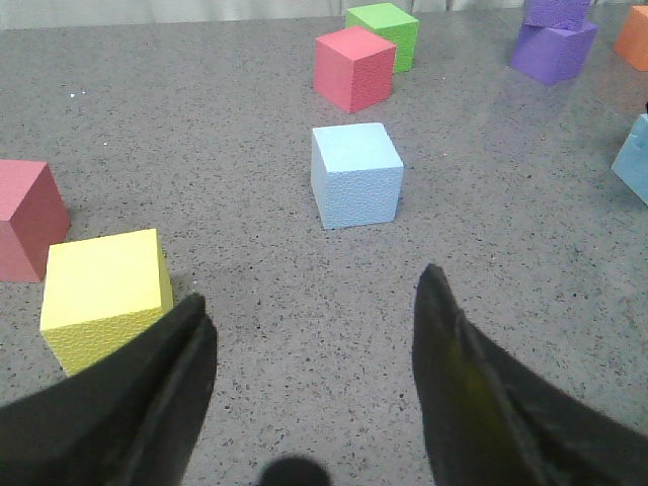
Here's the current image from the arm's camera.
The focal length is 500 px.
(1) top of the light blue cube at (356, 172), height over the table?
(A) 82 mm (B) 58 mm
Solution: (B) 58 mm
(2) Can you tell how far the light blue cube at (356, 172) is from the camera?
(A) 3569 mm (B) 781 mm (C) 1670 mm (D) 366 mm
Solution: (D) 366 mm
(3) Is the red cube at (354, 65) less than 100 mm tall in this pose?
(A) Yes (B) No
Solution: (A) Yes
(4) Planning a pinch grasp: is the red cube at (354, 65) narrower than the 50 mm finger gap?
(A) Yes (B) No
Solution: (B) No
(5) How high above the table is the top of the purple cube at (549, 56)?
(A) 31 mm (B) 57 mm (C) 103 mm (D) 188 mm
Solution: (B) 57 mm
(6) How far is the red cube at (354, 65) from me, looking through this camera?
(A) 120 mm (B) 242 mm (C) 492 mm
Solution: (C) 492 mm
